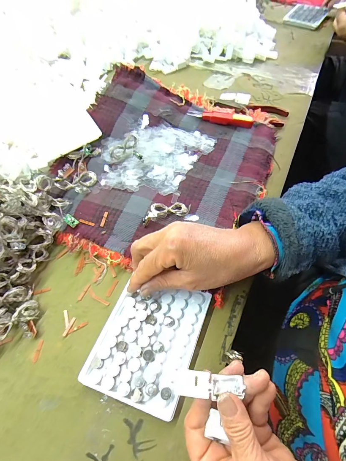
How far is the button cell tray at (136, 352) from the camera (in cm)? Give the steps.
Edges: (204, 292), (163, 421)
Real size ~ 13.8 cm
Apparent size = sqrt((204 - 163)**2 + (421 - 292)**2) = 135 px
Focal length ~ 250 px
Distance = focal length * real size / apparent size = 250 * 13.8 / 135 = 25.6 cm
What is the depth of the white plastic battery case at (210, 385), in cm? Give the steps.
Edges: (176, 382), (245, 390)
Real size ~ 5.8 cm
Apparent size = sqrt((245 - 176)**2 + (390 - 382)**2) = 69 px
Distance = focal length * real size / apparent size = 250 * 5.8 / 69 = 21.0 cm
